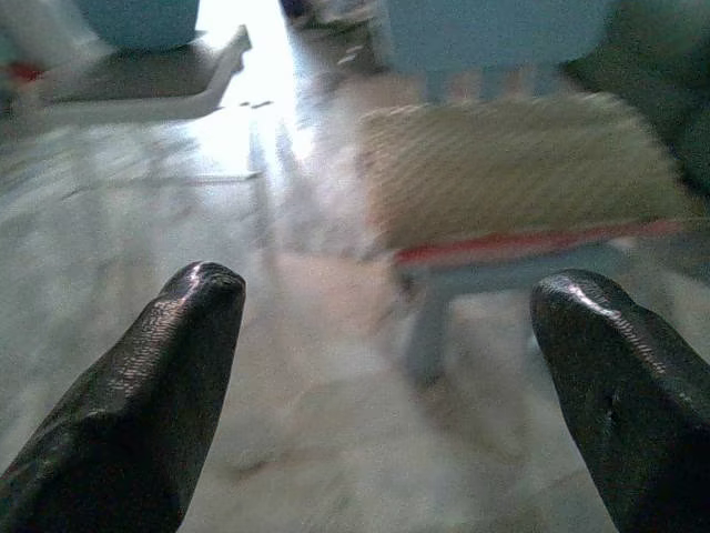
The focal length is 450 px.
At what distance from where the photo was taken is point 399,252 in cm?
58.2

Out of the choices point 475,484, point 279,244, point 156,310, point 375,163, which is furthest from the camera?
point 279,244

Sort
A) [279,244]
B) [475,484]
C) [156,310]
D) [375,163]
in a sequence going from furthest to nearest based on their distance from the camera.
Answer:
[279,244]
[475,484]
[375,163]
[156,310]

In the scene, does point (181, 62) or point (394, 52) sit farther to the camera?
point (181, 62)

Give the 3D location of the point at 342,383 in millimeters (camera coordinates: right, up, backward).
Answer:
(-34, -224, -875)

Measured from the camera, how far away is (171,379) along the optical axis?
66mm

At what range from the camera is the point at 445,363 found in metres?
0.891

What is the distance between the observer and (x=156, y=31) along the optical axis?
89.2 centimetres

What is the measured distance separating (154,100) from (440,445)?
2.671ft

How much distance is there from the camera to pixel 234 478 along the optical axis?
78.9 cm

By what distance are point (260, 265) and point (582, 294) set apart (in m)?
1.025

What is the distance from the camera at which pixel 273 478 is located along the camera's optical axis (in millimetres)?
787

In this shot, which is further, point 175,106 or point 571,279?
point 175,106

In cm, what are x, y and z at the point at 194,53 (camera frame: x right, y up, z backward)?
(-34.2, 44.4, -93.2)

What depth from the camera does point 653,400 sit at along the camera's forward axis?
64 millimetres

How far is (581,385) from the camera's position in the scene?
83mm

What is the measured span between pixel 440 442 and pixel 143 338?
827mm

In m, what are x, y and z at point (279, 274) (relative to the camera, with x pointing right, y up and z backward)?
(-0.187, -0.017, -1.050)

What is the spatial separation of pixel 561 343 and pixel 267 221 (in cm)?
112.3

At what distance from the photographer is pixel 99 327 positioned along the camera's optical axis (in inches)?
38.60

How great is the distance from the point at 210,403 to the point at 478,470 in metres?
0.825

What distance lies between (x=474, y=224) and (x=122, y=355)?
556 millimetres

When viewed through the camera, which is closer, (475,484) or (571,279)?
(571,279)
